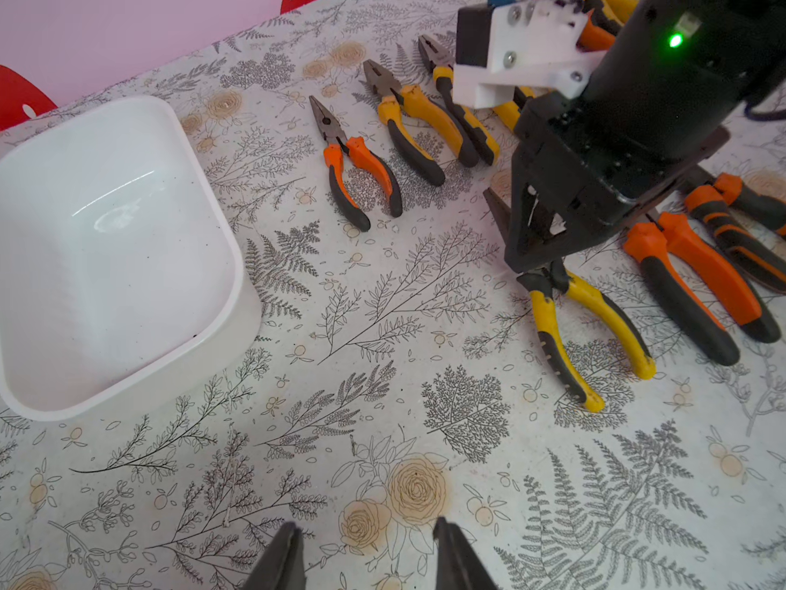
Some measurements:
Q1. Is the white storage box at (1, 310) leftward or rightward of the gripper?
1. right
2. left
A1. 2

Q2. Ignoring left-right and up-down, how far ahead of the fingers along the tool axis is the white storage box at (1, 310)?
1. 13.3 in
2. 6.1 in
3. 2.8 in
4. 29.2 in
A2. 2

